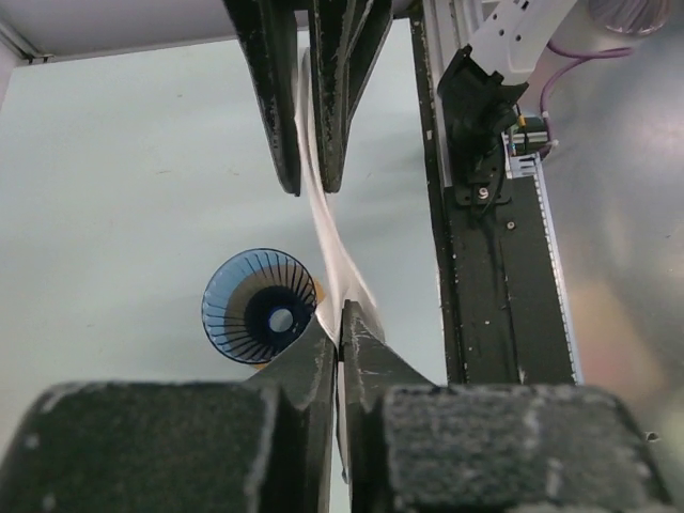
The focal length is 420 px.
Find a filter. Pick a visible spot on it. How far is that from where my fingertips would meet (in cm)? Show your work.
Where the fingertips would meet: at (340, 309), depth ≈ 14.9 cm
Filter: at (260, 296), depth ≈ 39.6 cm
Forward = object depth - fingertip depth = 39.6 - 14.9 = 24.7 cm
Right of the fingertips ≈ -7.9 cm
Down from the fingertips ≈ 1.7 cm
Straight-line distance = sqrt(forward^2 + right^2 + down^2) = sqrt(24.7^2 + (-7.9)^2 + 1.7^2) = 26.0 cm
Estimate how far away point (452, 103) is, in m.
0.477
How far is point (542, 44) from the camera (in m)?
0.405
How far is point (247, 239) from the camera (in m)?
0.575
